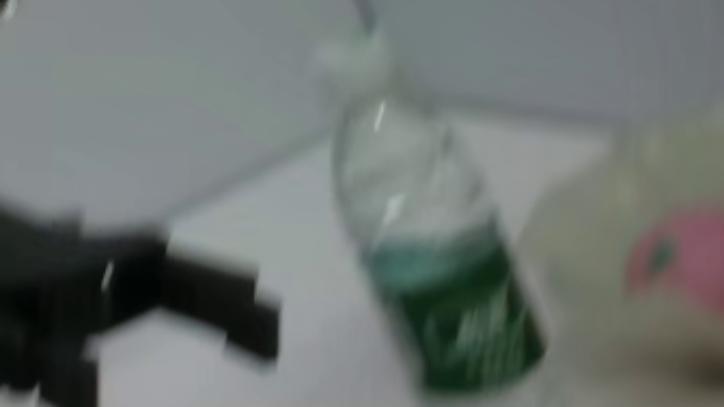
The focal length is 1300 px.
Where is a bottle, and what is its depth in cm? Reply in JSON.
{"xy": [416, 209], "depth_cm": 50.9}
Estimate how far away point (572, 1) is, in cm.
79.5
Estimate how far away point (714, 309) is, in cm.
49.8
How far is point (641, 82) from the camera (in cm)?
77.3
